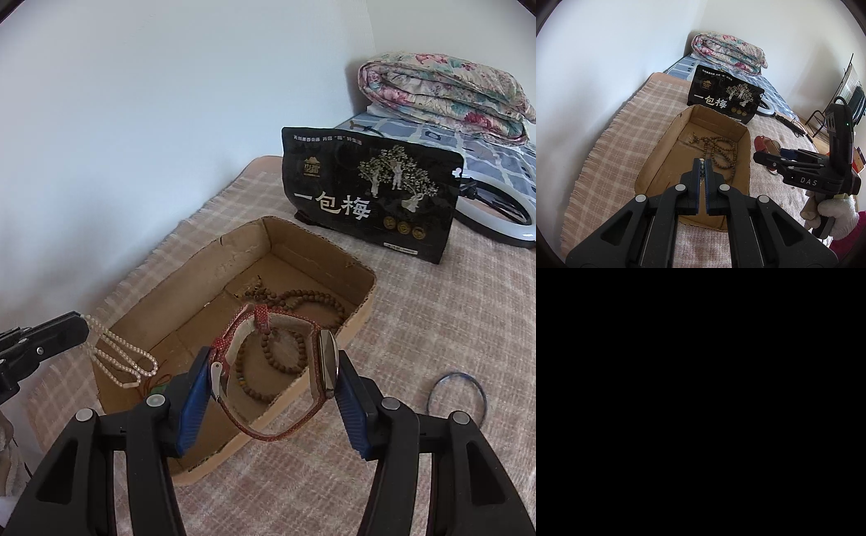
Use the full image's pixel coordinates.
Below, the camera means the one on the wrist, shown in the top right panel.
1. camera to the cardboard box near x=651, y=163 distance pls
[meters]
~0.197 m.
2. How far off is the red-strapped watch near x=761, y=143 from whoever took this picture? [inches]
~7.0 in.
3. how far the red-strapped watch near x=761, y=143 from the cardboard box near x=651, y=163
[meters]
~0.180 m.
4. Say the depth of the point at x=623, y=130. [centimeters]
~27.3 cm.
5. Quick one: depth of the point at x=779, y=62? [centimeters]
~130.6 cm.
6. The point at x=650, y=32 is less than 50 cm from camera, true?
Yes.
